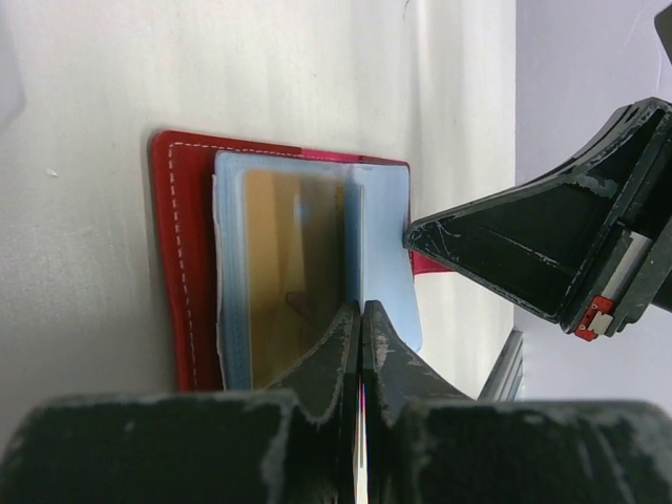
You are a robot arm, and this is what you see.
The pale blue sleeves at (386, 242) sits 20.1 cm from the camera.
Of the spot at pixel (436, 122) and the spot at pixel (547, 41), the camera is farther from the spot at pixel (547, 41).
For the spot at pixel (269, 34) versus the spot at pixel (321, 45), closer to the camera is the spot at pixel (269, 34).
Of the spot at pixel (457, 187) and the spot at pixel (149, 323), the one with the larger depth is the spot at pixel (457, 187).
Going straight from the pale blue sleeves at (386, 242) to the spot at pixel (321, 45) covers 8.4 cm.
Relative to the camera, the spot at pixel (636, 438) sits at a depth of 3.0 cm.
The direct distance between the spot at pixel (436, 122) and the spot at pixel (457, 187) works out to 6.5 cm.
